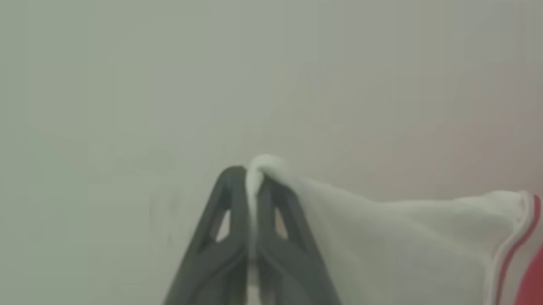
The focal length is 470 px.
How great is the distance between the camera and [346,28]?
0.271 meters

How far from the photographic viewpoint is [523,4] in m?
0.284

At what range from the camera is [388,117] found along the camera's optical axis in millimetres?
282

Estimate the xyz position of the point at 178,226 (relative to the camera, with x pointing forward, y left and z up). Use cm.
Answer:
(27.4, 5.4, -4.3)

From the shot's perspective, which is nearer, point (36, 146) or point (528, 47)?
point (36, 146)

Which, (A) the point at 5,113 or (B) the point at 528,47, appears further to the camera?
(B) the point at 528,47

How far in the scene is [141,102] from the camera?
0.261 m

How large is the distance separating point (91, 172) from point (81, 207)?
0.070ft

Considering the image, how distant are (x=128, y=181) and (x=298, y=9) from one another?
138 millimetres

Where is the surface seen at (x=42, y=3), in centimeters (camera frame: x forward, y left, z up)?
(24.7, 12.3, 8.0)

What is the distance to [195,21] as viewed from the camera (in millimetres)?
259

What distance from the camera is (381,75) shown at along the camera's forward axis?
27.8 cm

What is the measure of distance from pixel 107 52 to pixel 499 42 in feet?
0.766

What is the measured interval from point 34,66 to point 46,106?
0.073 ft

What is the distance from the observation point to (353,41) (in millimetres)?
272

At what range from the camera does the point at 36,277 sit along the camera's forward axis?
10.53 inches

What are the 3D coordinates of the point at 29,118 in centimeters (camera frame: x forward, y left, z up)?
(25.4, 13.2, 1.9)

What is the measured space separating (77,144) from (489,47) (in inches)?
9.90

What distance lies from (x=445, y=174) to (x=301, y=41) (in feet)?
0.406

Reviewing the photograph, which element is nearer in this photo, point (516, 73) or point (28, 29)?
point (28, 29)

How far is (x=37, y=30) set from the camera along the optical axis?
9.78 inches
